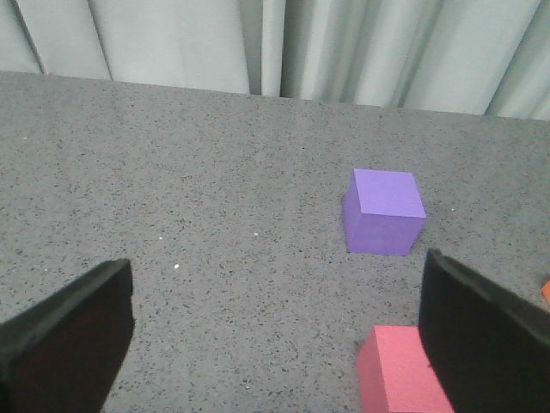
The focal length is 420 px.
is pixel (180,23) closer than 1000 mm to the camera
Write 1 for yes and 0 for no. 1
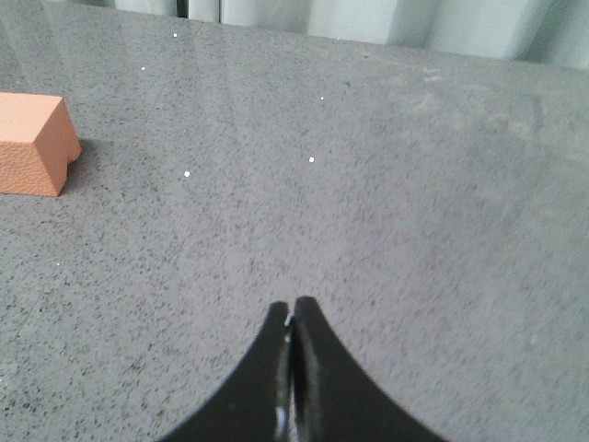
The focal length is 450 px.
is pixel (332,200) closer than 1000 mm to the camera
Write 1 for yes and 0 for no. 1
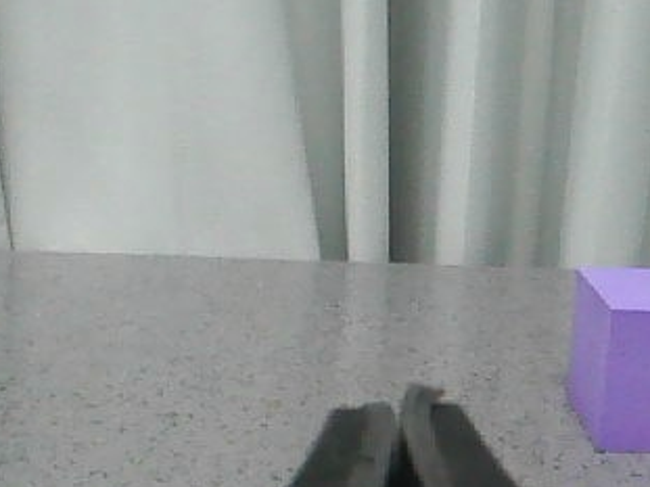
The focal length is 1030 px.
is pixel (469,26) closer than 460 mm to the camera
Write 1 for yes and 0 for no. 0
